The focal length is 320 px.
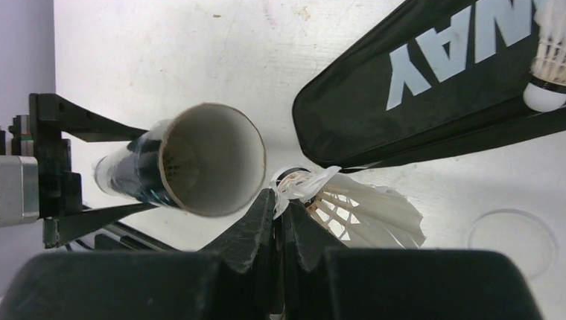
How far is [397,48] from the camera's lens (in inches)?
11.97

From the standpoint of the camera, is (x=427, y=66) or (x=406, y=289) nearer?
(x=406, y=289)

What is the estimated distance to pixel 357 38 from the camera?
1.072 ft

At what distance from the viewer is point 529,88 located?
24.1 centimetres

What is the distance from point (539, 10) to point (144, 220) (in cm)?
56.3

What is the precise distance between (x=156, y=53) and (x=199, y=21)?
93mm

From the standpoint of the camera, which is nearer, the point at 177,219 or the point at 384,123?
the point at 384,123

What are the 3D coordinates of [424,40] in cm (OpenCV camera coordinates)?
(13.0, -11.0, 29.3)

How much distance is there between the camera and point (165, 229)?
1.676 feet

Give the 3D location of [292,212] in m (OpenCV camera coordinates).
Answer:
(0.003, 0.018, 0.110)

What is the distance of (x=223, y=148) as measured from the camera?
0.219 m

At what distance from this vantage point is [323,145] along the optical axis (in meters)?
0.339

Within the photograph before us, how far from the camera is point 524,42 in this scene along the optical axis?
0.844 ft

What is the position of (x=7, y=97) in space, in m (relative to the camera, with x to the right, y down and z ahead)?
(-0.500, -0.114, 0.580)

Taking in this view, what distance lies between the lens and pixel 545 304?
10.86 inches

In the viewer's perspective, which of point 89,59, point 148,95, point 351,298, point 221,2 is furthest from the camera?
point 89,59

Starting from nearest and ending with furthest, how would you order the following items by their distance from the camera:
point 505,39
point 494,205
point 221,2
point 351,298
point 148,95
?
1. point 351,298
2. point 505,39
3. point 494,205
4. point 221,2
5. point 148,95

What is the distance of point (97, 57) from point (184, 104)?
0.216 metres

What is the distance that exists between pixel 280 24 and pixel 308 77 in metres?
0.071

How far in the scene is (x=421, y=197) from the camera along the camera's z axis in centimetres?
31.6

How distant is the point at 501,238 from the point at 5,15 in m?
0.787

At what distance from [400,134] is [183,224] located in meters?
0.341

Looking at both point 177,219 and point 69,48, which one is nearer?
point 177,219
